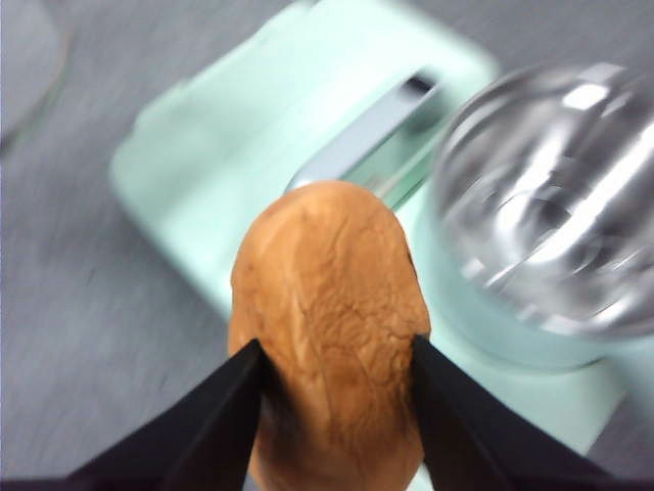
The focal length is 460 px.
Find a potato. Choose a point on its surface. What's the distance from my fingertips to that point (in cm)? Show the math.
Where the fingertips would meet: at (338, 354), depth ~ 12.3 cm
Potato: at (327, 327), depth ~ 10.5 cm
Forward = object depth - fingertip depth = 10.5 - 12.3 = -1.8 cm
Right of the fingertips ~ -0.3 cm
Down from the fingertips ~ -1.0 cm
Total distance = sqrt(forward**2 + right**2 + down**2) = sqrt((-1.8)**2 + (-0.3)**2 + (-1.0)**2) = 2.1 cm
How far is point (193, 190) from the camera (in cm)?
30.7
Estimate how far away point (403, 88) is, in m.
0.286
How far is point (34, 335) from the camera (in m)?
0.359
